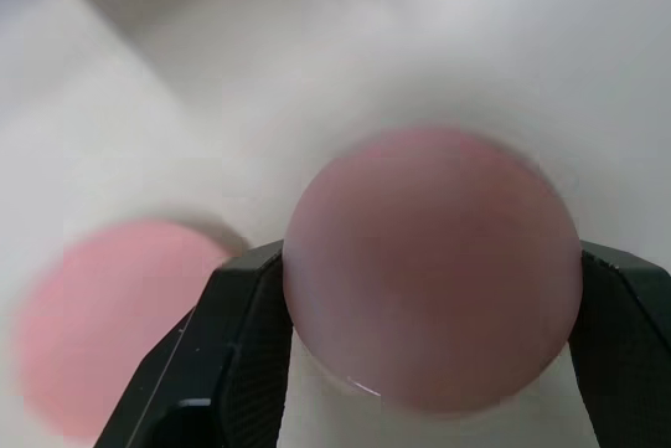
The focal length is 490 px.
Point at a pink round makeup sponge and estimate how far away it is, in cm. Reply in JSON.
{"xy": [434, 253], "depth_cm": 7.7}
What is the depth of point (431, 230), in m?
0.078
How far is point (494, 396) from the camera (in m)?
0.071
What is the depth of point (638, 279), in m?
0.070
